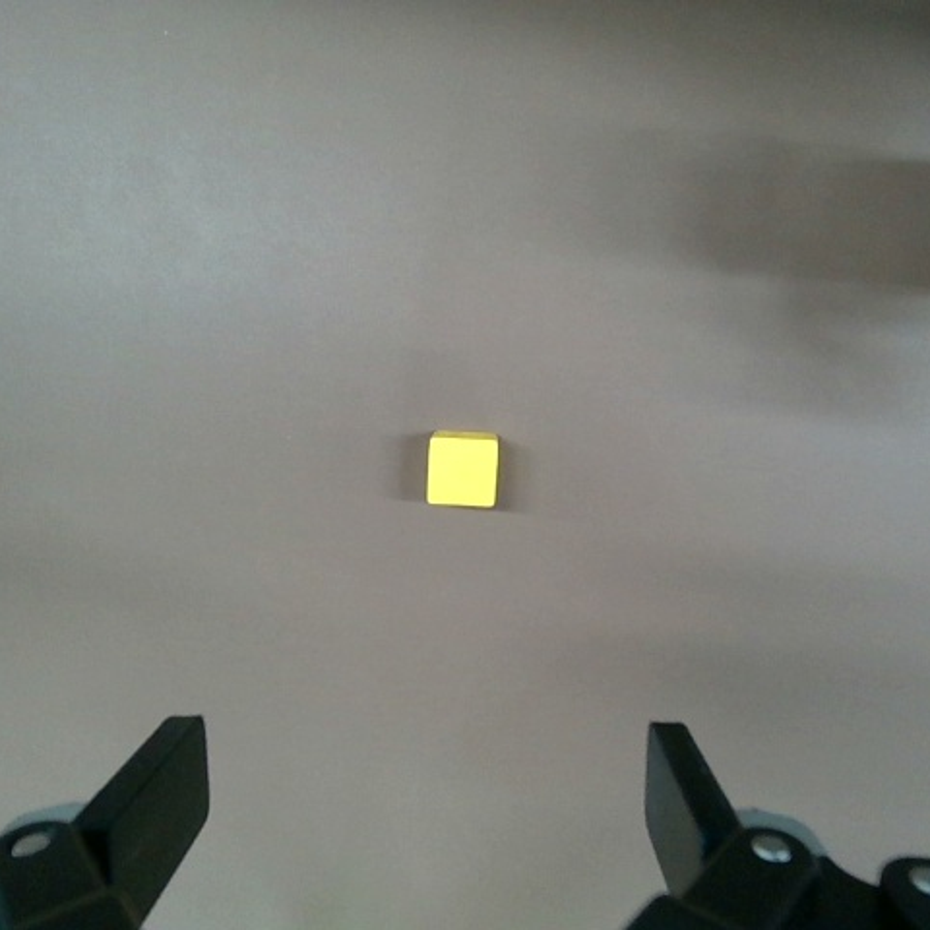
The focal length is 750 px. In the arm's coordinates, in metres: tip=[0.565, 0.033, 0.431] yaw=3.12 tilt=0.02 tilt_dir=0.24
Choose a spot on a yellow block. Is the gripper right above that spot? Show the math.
Yellow block: at (464, 460)
Spot straight below the gripper: (472, 486)
Error right in the image ≈ -0.005 m
Error up in the image ≈ 0.019 m
Image right, in the arm's axes = (cos(yaw), sin(yaw)) = (cos(3.12), sin(3.12)) = (-1.000, 0.022)
Image up, in the arm's axes = (-sin(yaw), cos(yaw)) = (-0.022, -1.000)
Move = error right × image right + error up × image up = -0.005 × (-1.000, 0.022) + 0.019 × (-0.022, -1.000) = (0.005, -0.019) m
New position = tip + move = (0.565, 0.033) + (0.005, -0.019) = (0.570, 0.014) m
Length of the move = √(0.005² + (-0.019)²) = 0.01965 m
Lined up (within 0.02 m)? 0.01965 < 0.02, so yes
